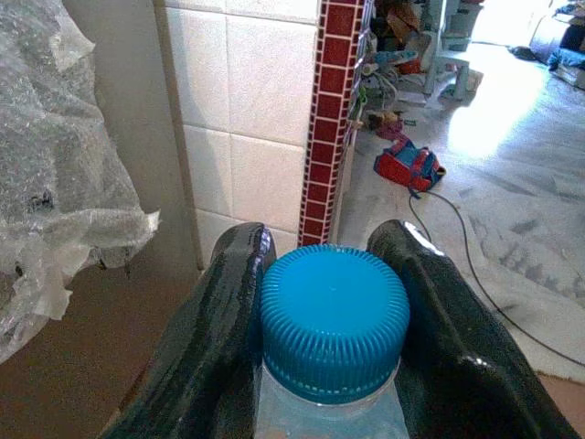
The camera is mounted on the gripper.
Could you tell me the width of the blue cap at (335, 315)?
To grasp the blue cap at (335, 315), the gripper must open about 26 mm.

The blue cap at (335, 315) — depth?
The camera is separated from the blue cap at (335, 315) by 65 mm.

